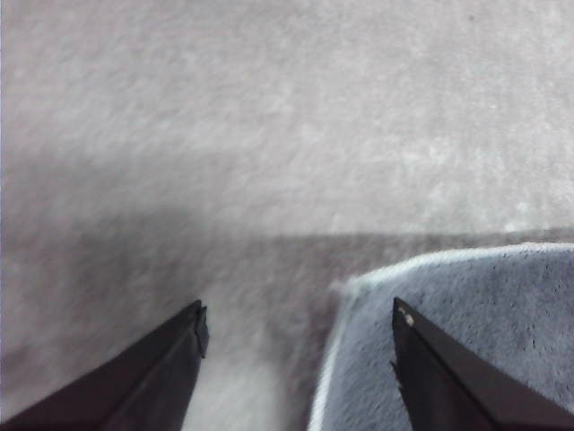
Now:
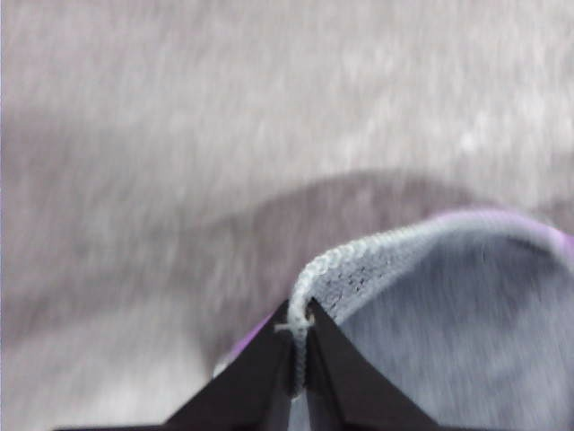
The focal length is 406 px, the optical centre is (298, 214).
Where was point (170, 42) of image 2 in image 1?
[268, 151]
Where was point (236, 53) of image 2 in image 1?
[317, 158]
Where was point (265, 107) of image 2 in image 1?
[338, 201]
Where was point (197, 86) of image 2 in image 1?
[287, 186]
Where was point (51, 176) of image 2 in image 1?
[173, 263]
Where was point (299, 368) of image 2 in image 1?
on the gripper
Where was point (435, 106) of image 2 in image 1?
[480, 198]
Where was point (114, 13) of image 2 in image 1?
[228, 130]
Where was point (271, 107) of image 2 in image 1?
[343, 201]
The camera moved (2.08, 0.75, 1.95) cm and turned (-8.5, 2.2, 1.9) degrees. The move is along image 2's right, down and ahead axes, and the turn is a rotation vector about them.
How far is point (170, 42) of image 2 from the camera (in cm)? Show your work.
Match in image 1: (268, 151)
Lens distortion: small
With the camera's turn undone = (268, 151) rotated by (8.5, -2.2, -1.9) degrees = (248, 88)
Parallax in x = 248 − 170 = 78 px
Pixels from centre = 248 − 298 = -50 px
Depth = (focal length × move right − pixels from centre × move ahead) / parallax = (406 × 2.08 − (-50) × 1.95) / 78 = (844.48 − (-97.5)) / 78 = 941.98 / 78 = 12.1 cm
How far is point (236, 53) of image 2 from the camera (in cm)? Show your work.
Match in image 1: (317, 158)
Lens distortion: small
With the camera's turn undone = (317, 158) rotated by (8.5, -2.2, -1.9) degrees = (299, 95)
Parallax in x = 299 − 236 = 63 px
Pixels from centre = 299 − 298 = 1 px
Depth = (focal length × move right − pixels from centre × move ahead) / parallax = (406 × 2.08 − 1 × 1.95) / 63 = (844.48 − 1.95) / 63 = 842.53 / 63 = 13.4 cm
